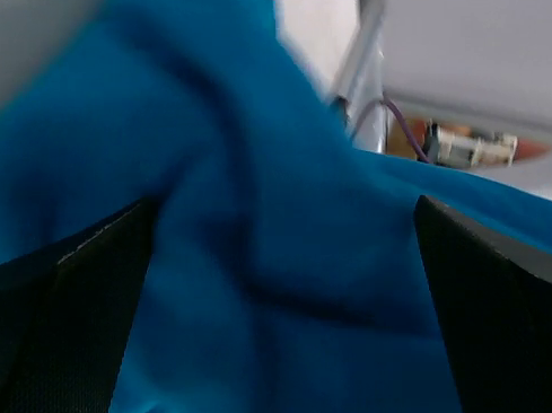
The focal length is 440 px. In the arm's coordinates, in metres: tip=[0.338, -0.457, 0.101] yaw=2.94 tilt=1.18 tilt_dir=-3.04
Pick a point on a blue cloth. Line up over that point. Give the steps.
Blue cloth: pixel (286, 306)
Where the gripper would land: (89, 146)
Offset right in the image: about -0.020 m, ignoring height (the point only appears right of the landing spot because of the viewpoint)
Offset up in the image: about -0.026 m
Image right, in the arm's axes = (cos(yaw), sin(yaw)) = (cos(2.94), sin(2.94)) = (-0.980, 0.200)
Image up, in the arm's axes = (-sin(yaw), cos(yaw)) = (-0.200, -0.980)
Move = offset right * image right + offset up * image up = -0.020 * (-0.980, 0.200) + (-0.026) * (-0.200, -0.980) = (0.025, 0.021) m
Goal = tip + move = (0.338, -0.457) + (0.025, 0.021) = (0.363, -0.436) m
Length of the move = sqrt(0.025^2 + 0.021^2) = 0.033 m
Lined up before the move (within 0.02 m)? 0.033 >= 0.02, so no
